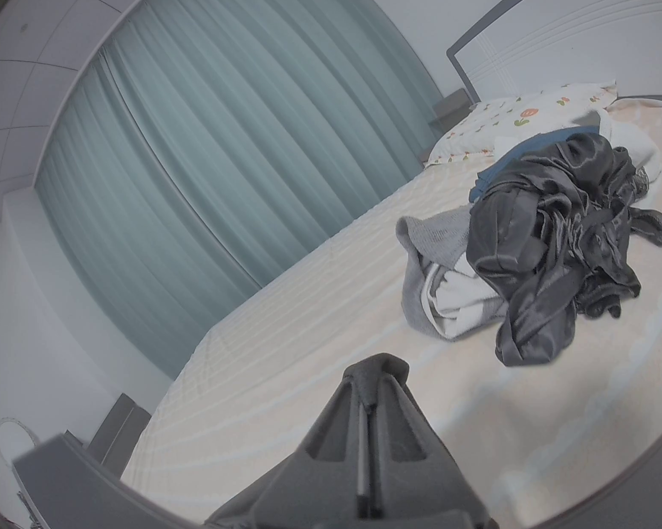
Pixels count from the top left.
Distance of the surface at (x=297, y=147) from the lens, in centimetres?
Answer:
120.5 centimetres
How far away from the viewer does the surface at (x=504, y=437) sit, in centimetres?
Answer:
10.6 centimetres
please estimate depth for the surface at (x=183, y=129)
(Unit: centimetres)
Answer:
114.7 centimetres
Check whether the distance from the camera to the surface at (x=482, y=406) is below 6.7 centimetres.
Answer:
no
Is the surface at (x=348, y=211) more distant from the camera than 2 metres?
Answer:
no
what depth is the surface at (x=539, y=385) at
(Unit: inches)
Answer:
4.5 inches
